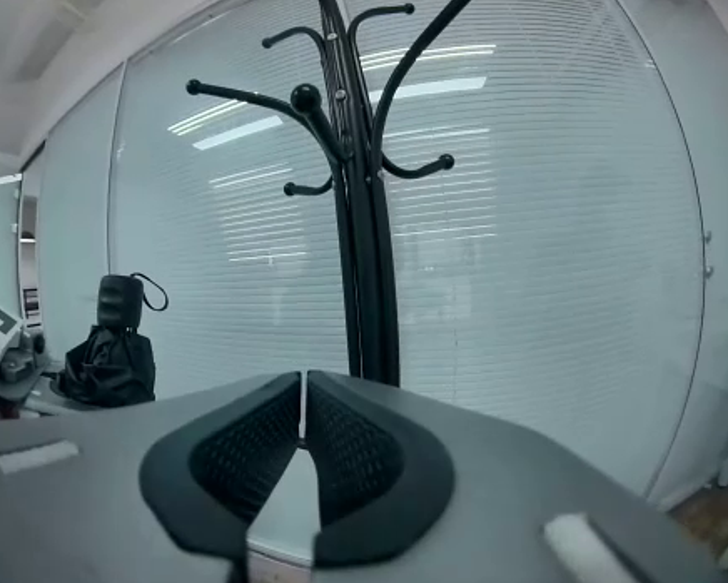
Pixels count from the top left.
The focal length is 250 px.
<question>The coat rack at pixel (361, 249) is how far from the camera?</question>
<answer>Maybe 27.5 centimeters.</answer>
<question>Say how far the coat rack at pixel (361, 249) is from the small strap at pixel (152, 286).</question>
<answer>I'd say 92.9 centimeters.</answer>
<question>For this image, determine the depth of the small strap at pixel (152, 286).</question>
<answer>75.6 centimeters.</answer>
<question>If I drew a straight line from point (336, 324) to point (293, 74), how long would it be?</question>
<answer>77.8 centimeters</answer>
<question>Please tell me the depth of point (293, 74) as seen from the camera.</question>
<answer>I'd say 58.9 centimeters.</answer>
